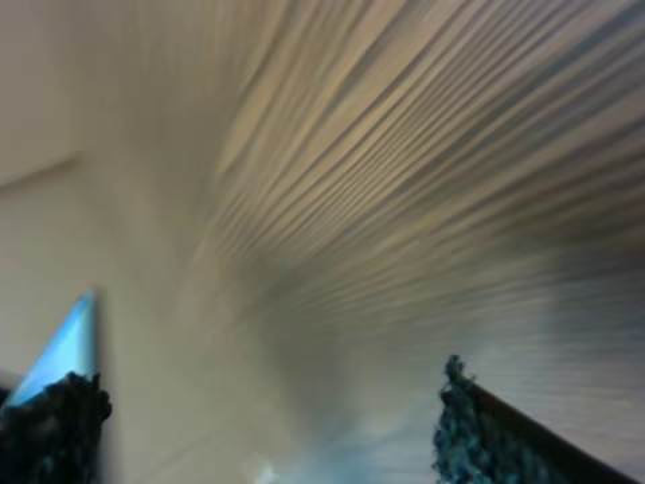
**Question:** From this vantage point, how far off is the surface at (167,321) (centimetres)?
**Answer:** About 85.9 centimetres

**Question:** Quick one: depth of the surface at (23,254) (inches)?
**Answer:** About 31.8 inches

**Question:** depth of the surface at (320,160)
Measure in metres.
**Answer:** About 0.160 metres

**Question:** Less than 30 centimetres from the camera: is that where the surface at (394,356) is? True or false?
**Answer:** True

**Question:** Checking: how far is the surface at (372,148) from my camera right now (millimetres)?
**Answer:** About 136 millimetres

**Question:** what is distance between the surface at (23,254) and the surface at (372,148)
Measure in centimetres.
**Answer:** About 91.0 centimetres

